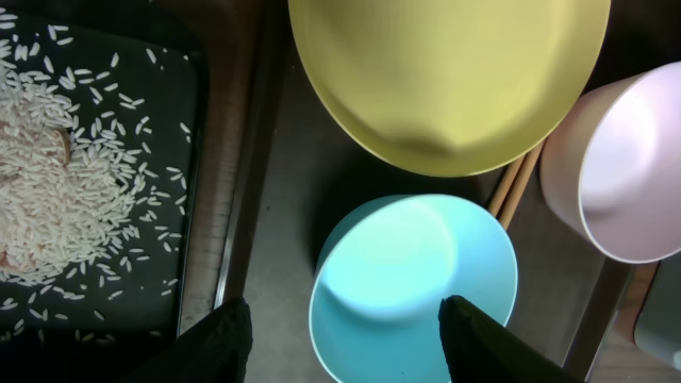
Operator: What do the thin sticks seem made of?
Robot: Wood or bamboo
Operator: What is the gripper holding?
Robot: Nothing clearly held; fingers near the light blue bowl
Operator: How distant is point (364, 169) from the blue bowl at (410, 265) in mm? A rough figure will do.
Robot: 72 millimeters
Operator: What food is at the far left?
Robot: Rice
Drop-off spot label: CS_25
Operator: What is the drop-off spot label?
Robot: CS_25
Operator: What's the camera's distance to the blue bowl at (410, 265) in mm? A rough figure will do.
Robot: 228 millimeters
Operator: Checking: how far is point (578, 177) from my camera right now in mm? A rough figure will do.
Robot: 196 millimeters
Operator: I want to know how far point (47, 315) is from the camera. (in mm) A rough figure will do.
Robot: 183 millimeters
